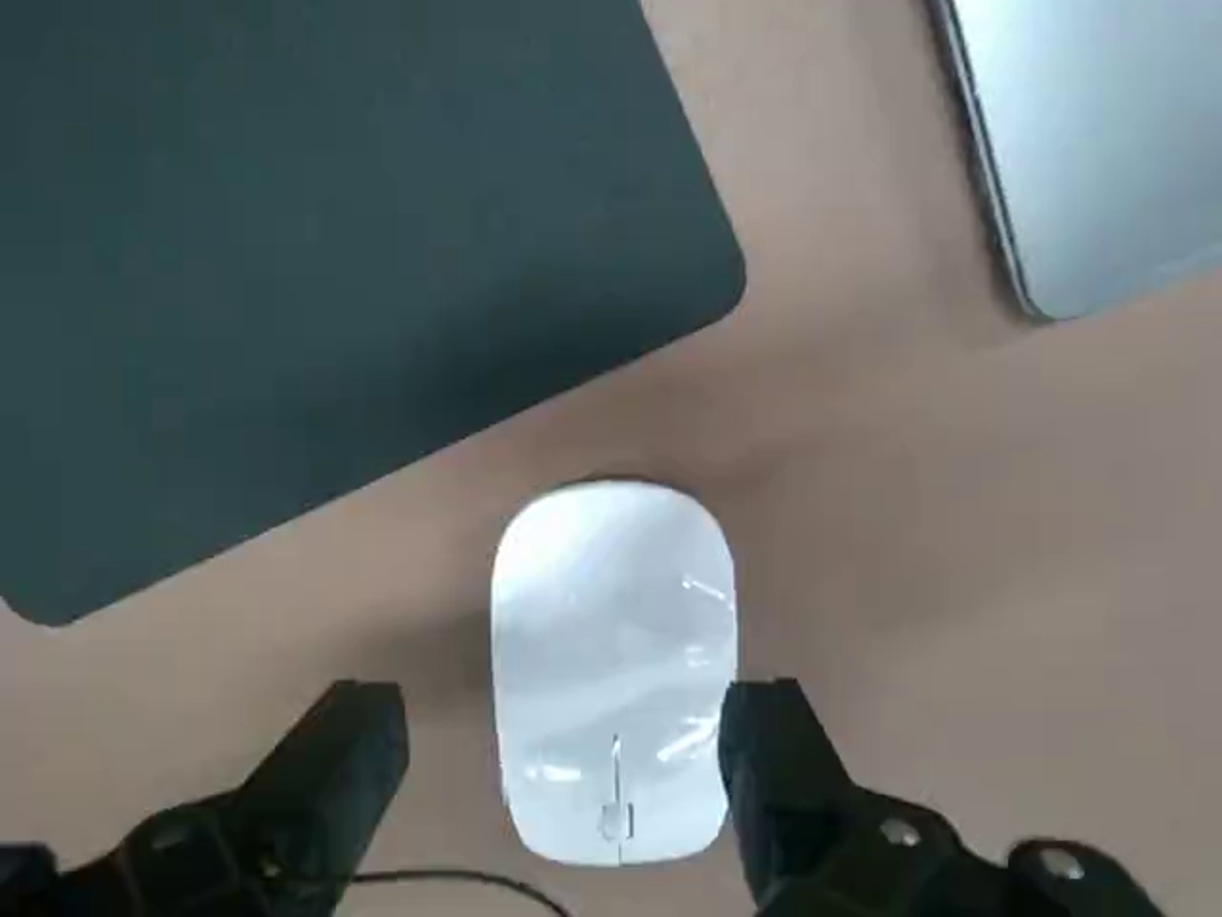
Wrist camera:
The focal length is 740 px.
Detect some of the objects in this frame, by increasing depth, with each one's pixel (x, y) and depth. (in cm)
1. silver laptop: [1096, 125]; 15.1 cm
2. dark gray mouse pad: [262, 262]; 16.7 cm
3. white computer mouse: [613, 614]; 17.6 cm

